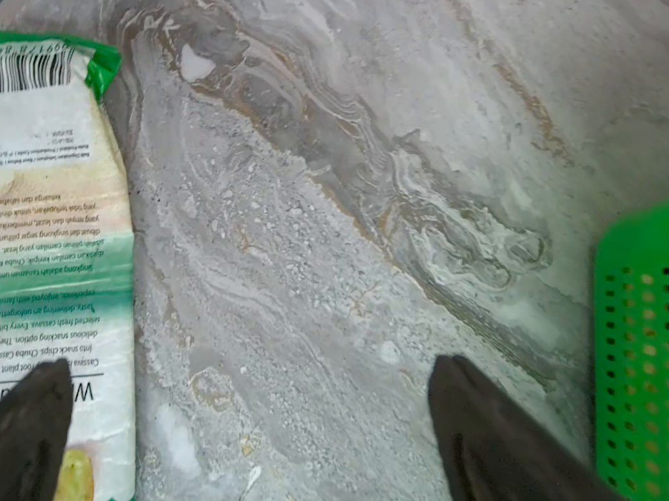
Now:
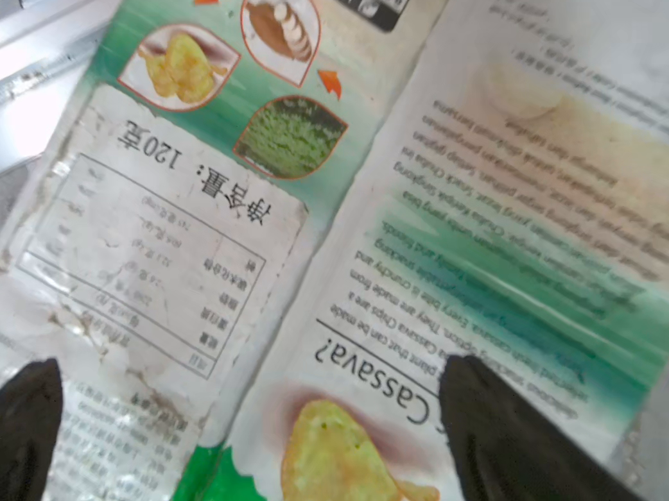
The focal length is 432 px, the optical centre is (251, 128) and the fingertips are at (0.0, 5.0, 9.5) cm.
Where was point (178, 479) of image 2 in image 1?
out of view
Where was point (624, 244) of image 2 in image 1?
[79, 224]
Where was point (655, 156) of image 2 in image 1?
[65, 172]
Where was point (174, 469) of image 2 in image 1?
out of view
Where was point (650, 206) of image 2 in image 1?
[77, 197]
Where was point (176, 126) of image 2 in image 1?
out of view
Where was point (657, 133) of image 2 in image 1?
[59, 160]
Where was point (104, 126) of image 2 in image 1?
out of view
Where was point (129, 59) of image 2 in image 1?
out of view
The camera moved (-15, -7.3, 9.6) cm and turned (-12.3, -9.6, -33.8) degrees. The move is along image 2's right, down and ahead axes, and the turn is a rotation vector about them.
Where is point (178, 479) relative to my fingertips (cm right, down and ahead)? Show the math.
In image 1: out of view, so can't triangulate
Depth by eye ≈ 11.9 cm
Right of the camera ≈ -2.0 cm
Down from the camera ≈ 9.1 cm
From the fingertips = (right, down, depth) − fingertips = (-2.0, 9.1, 11.9) − (0.0, 5.0, 9.5) = (-2.0, 4.1, 2.4) cm
Would closing now pinch that exact spot? no
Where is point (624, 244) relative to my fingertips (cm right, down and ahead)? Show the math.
In image 1: (79, 224)
Lens distortion: small
Without the rotation = (79, 224) rotated by (12.3, 9.6, 33.8) degrees = (158, 47)
Parallax in x = 158 − 624 = -466 px
Pixels from centre = 158 − 251 = -93 px
Depth = (focal length × move right − pixels from centre × move ahead) ÷ parallax = (432 × (-15) − (-93) × 9.6) ÷ (-466) = (-6480 − (-892.8)) ÷ (-466) = -5587.2 ÷ (-466) = 12.0 cm
Right of the camera ≈ 10.4 cm
Down from the camera ≈ 3.0 cm
From the fingertips = (right, down, depth) − fingertips = (10.4, 3.0, 12.0) − (0.0, 5.0, 9.5) = (10.4, -2.0, 2.5) cm
Would closing now pinch that exact spot? no
